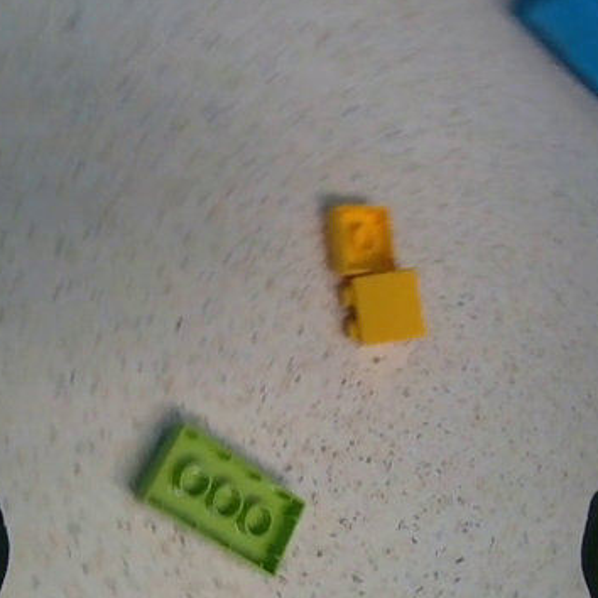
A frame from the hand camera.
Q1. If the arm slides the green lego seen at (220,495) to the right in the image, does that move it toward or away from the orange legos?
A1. Toward.

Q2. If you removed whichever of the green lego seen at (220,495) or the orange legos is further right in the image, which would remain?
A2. The green lego.

